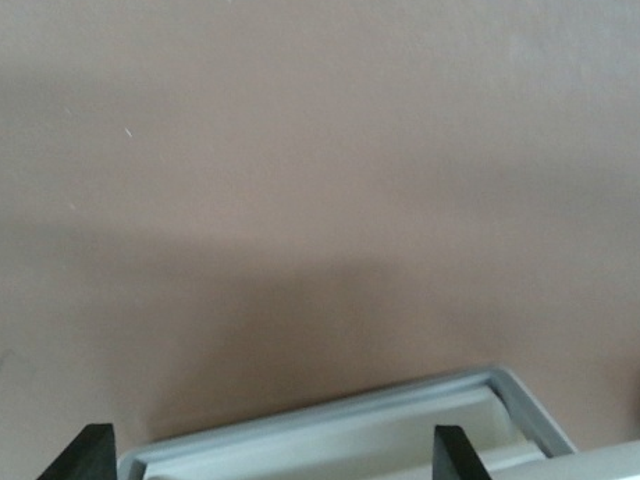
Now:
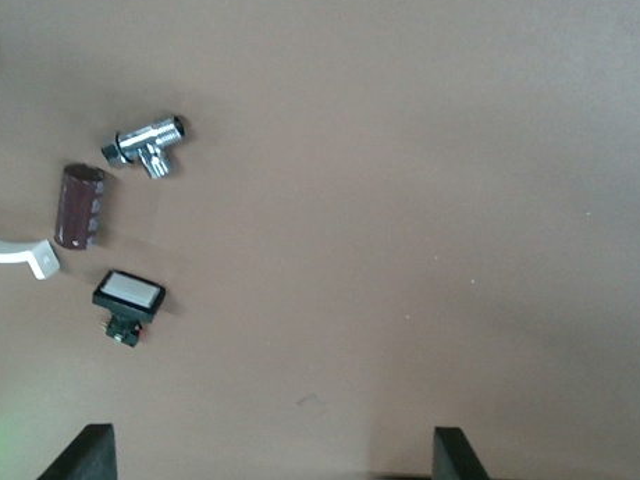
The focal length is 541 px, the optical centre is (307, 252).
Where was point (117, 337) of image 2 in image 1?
out of view
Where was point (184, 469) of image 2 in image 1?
out of view
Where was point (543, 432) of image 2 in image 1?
[315, 323]
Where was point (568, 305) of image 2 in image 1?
[264, 134]
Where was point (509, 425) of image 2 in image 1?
[270, 325]
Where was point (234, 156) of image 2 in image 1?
out of view
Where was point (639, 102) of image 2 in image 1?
out of view
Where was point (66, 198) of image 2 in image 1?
out of view
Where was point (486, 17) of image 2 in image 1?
out of view
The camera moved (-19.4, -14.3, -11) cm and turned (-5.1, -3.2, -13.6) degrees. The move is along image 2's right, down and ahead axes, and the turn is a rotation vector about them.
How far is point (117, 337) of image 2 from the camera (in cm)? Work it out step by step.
In image 1: out of view, so can't triangulate
Depth by eye: about 45.7 cm
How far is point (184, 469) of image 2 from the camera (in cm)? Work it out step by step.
In image 1: out of view, so can't triangulate
Depth by eye: about 54.4 cm
